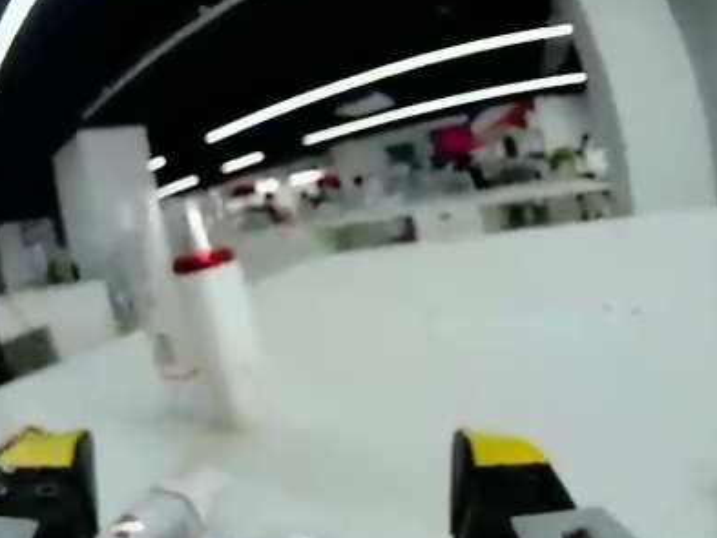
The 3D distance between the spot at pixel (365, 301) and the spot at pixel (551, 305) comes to 10 inches.
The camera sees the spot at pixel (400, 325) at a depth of 17 inches.
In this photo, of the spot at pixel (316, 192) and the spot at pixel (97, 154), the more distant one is the spot at pixel (316, 192).
